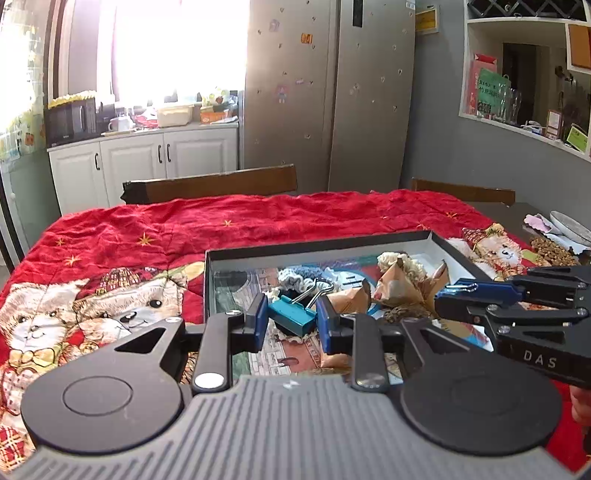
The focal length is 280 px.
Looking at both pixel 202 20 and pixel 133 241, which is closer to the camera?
pixel 133 241

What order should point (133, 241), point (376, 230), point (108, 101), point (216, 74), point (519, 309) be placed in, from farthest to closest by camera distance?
point (216, 74)
point (108, 101)
point (376, 230)
point (133, 241)
point (519, 309)

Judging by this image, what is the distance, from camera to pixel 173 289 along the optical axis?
0.965 ft

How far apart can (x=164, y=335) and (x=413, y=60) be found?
1673 millimetres

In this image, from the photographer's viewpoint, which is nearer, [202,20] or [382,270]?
[382,270]

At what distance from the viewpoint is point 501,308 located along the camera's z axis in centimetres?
13.3

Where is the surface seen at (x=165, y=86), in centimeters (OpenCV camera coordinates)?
(-95.5, -112.2, 163.8)

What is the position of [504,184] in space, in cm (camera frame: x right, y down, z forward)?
(88.3, -22.9, 90.4)

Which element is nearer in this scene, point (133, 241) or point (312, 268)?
point (312, 268)

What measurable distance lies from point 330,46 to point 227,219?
114.9 centimetres

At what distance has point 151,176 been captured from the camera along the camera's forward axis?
59.54 inches

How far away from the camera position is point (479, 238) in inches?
17.22

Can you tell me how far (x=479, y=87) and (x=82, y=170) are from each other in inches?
89.63

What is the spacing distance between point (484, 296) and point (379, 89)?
4.590 feet

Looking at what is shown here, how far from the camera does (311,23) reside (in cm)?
101.3

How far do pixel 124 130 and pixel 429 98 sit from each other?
1829 millimetres

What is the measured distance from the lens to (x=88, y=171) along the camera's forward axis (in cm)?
137.7

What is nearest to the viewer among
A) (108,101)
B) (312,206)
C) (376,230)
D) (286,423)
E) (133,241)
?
(286,423)

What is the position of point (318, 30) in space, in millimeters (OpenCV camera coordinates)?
(112, -997, 1036)

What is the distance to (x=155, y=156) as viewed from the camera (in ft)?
4.82

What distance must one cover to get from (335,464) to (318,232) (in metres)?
0.40

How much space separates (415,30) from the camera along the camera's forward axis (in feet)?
3.63

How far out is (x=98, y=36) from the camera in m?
1.21
